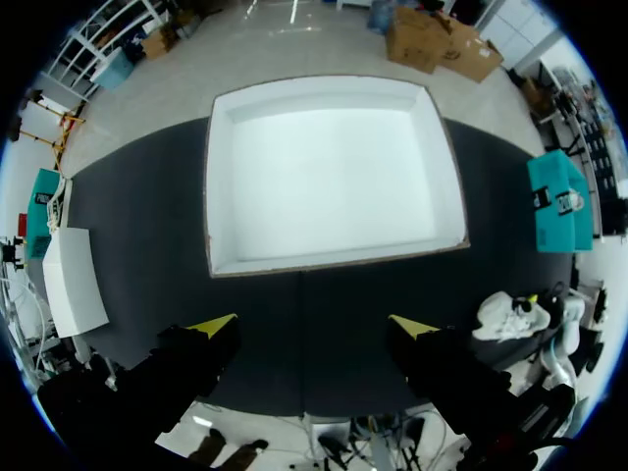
<question>Estimate the camera's range to point (312,97). Report lengths in centimetres.</question>
<answer>31.4 cm</answer>
<question>distance camera point (158,309)
Report lengths in centimetres.</question>
<answer>35.1 cm</answer>
<question>Guess how far point (343,171) is from the lens. Report lengths in centimetres.</question>
<answer>35.1 cm</answer>
<question>What's the camera depth reading for point (465,142)? Report lengths in centimetres.</question>
<answer>35.3 cm</answer>
<question>How far away from the viewer does point (370,384) sit? Report lengths in centimetres.</question>
<answer>35.0 cm</answer>
<question>How much distance separates the camera from point (361,218)? Report lengths in centimetres.</question>
<answer>35.0 cm</answer>
<question>Distance of point (395,201) from the lens? Report lengths in centimetres.</question>
<answer>35.1 cm</answer>
